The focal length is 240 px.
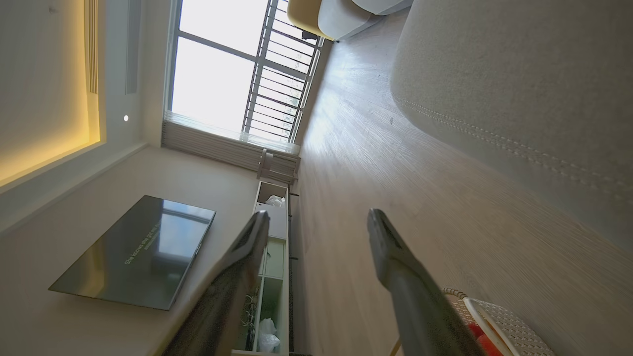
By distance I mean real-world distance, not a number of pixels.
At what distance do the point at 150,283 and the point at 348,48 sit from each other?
7.874 ft

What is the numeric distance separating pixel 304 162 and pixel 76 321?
231.8 cm

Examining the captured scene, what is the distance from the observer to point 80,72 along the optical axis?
7.600 ft

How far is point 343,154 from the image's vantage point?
164.6 cm

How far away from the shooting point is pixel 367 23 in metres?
1.515

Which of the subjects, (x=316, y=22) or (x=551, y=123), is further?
(x=316, y=22)

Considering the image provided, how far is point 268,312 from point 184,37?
11.089ft

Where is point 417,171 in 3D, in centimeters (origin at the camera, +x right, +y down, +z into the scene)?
(34.4, -1.8, 83.1)

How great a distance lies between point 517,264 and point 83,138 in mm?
3680

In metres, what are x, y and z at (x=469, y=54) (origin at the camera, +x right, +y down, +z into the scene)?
(0.138, -0.110, 0.216)

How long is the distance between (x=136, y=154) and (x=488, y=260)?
383.6 cm

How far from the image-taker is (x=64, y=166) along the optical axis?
2290mm

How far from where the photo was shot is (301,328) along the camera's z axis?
1617 mm

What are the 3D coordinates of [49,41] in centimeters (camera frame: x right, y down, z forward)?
(-219.6, -112.3, 189.0)

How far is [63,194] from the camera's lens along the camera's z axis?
216.8cm

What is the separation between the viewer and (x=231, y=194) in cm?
295.7

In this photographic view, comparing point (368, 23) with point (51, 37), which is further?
point (51, 37)

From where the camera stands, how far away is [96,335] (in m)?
1.343

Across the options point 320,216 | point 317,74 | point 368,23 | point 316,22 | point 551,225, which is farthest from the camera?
point 317,74

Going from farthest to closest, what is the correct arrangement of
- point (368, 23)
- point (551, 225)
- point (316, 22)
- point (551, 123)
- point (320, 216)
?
point (316, 22) > point (320, 216) > point (368, 23) > point (551, 225) > point (551, 123)

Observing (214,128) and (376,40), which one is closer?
(376,40)

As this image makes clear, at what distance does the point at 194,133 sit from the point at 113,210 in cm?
152.8

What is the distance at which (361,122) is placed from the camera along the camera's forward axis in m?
1.459
